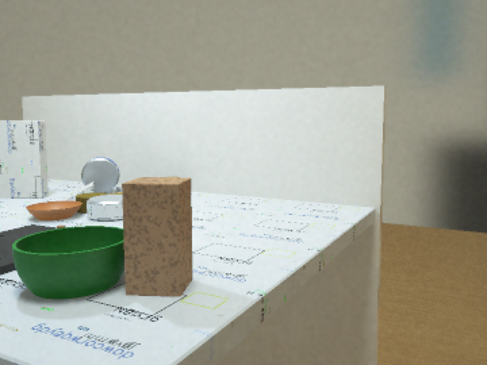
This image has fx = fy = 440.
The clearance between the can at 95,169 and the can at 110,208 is 0.24 m.
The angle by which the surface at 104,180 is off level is 90 degrees.
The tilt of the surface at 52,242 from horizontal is 84 degrees.
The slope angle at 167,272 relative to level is 90 degrees.
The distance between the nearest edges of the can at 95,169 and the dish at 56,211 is 0.21 m.
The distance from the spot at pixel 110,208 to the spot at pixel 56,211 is 0.09 m.
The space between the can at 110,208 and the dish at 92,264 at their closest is 0.24 m.
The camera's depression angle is 8 degrees.
